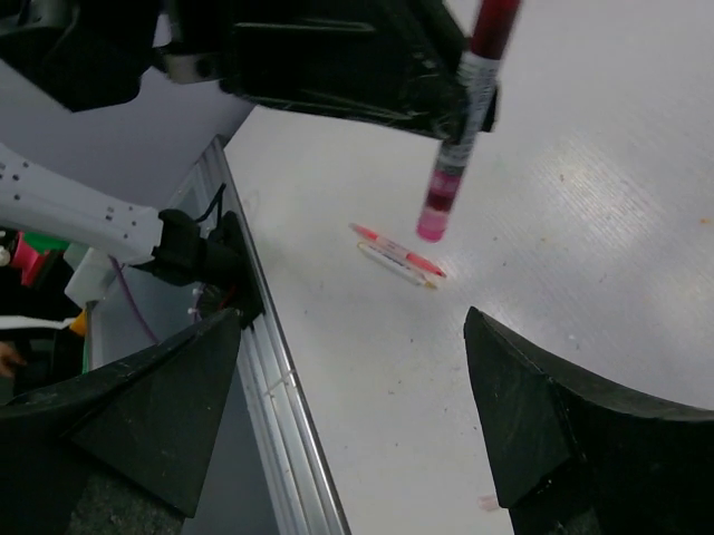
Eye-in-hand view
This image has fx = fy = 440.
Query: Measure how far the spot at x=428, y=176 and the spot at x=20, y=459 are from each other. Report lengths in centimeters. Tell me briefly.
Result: ~44.4 cm
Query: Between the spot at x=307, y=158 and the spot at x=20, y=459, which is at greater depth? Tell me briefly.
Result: Farther: the spot at x=307, y=158
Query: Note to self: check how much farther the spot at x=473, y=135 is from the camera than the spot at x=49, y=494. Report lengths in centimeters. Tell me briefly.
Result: 5.5 cm, approximately.
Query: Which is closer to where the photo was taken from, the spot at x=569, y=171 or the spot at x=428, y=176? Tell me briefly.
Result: The spot at x=569, y=171 is closer to the camera.
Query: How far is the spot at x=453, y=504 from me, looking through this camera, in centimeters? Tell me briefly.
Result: That's 36.7 cm.
